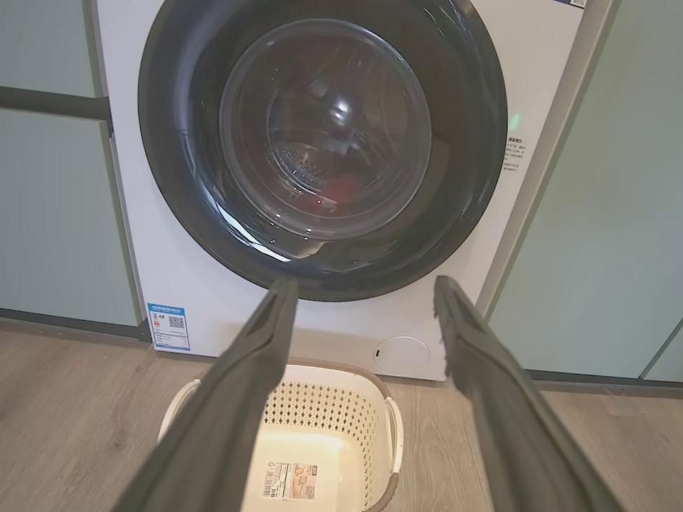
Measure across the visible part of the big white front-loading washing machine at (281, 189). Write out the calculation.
True span ≈ 60.9 cm
Opposite edges: (121, 189), (518, 189)
Apparent span = 518 − 121 = 397 px
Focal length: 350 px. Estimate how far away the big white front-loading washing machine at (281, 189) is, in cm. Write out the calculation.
Depth = focal length × true span ÷ apparent span = 350 × 60.9 ÷ 397 = 53.7 cm
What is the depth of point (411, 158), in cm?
50.5
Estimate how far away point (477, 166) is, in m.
0.480
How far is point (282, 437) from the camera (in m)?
0.604
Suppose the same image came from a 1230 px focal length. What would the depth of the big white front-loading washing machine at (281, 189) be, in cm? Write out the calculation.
Depth = focal length × true span ÷ apparent span = 1230 × 60.9 ÷ 397 = 188.7 cm
